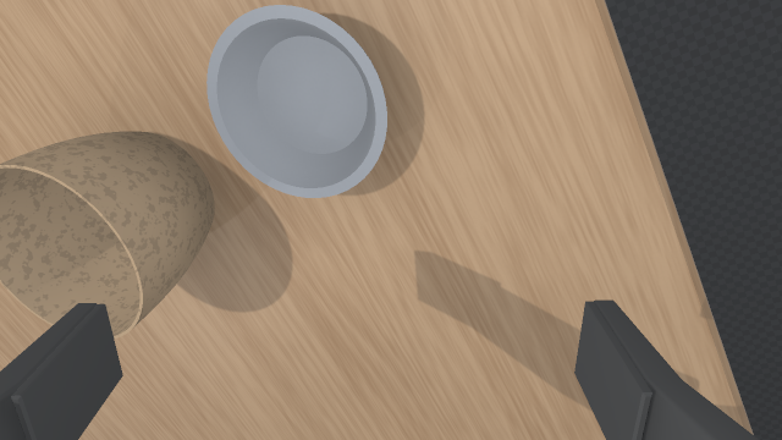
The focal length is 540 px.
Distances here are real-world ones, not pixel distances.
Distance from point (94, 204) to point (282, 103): 6.4 cm
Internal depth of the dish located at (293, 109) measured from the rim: 1.3 cm
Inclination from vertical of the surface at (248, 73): 32°
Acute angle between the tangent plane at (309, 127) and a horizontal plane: 0°
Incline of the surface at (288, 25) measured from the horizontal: 62°
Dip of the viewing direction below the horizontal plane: 56°
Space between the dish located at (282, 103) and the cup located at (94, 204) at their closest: 2.3 cm
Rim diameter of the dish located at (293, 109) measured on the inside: 5.2 cm
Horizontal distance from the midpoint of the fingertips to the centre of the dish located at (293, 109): 4.8 cm
